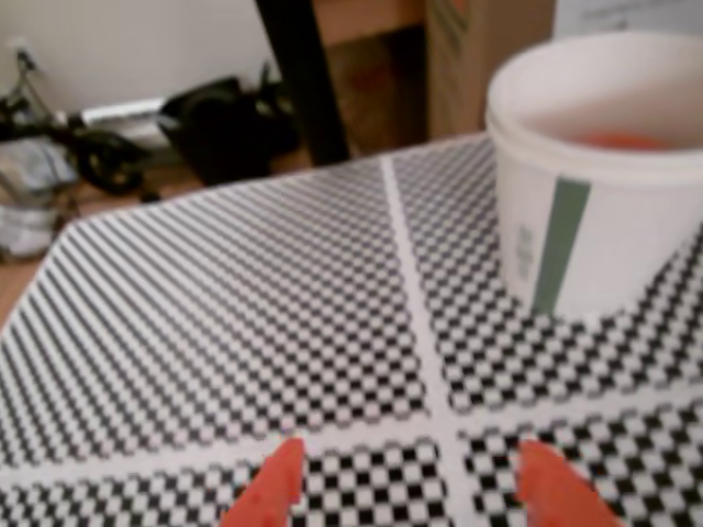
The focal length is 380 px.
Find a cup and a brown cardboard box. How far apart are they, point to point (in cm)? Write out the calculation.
Cup: at (598, 209), depth ≈ 12.4 cm
Brown cardboard box: at (482, 60), depth ≈ 38.9 cm
Offset in the image plane ≈ 20.0 cm
Depth offset = 38.9 - 12.4 = 26.5 cm
Distance = sqrt(offset in the image plane^2 + depth offset^2) = sqrt(20.0^2 + 26.5^2) = 33.2 cm
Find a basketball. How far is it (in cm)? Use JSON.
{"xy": [615, 141], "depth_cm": 15.6}
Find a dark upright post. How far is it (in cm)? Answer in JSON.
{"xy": [301, 82], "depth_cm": 25.4}
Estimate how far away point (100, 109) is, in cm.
144.3
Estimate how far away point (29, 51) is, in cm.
128.3
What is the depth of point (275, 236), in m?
0.262
